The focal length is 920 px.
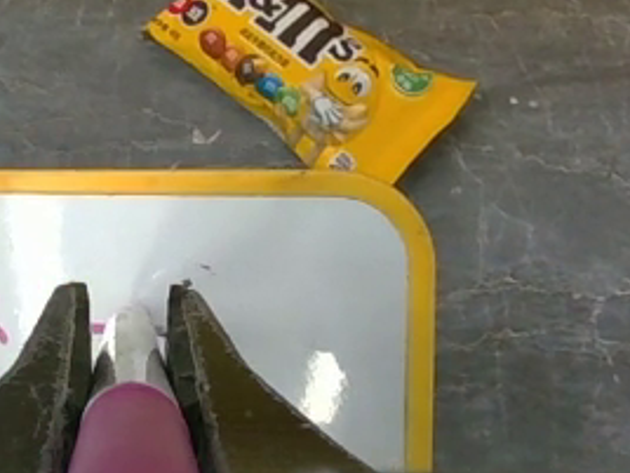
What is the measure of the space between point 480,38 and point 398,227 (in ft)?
0.67

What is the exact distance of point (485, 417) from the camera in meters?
0.33

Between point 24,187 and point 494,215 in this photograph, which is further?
point 494,215

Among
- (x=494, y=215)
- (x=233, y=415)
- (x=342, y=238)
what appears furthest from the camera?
(x=494, y=215)

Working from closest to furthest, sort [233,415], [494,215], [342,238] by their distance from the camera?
[233,415], [342,238], [494,215]

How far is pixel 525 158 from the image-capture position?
0.36m

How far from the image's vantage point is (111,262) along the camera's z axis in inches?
8.37

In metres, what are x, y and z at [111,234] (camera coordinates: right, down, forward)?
(-0.048, -0.001, 0.212)

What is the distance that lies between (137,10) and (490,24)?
0.15 metres

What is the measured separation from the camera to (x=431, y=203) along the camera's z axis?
0.36 meters

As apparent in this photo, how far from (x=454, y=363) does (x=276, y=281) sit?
0.14 meters

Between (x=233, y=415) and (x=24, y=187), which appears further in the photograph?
(x=24, y=187)

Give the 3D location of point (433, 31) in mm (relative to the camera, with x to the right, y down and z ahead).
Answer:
(48, -85, 391)

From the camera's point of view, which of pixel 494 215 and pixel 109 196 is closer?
pixel 109 196

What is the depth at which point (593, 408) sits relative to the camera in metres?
0.33

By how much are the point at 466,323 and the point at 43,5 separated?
239 millimetres

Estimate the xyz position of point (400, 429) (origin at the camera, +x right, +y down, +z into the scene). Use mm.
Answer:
(18, 43, 214)

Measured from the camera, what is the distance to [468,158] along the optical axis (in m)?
0.37

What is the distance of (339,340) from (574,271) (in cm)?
15.9

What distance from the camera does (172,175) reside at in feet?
0.69

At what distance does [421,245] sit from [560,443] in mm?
142

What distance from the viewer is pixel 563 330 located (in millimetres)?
336

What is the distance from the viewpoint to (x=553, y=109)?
1.220ft
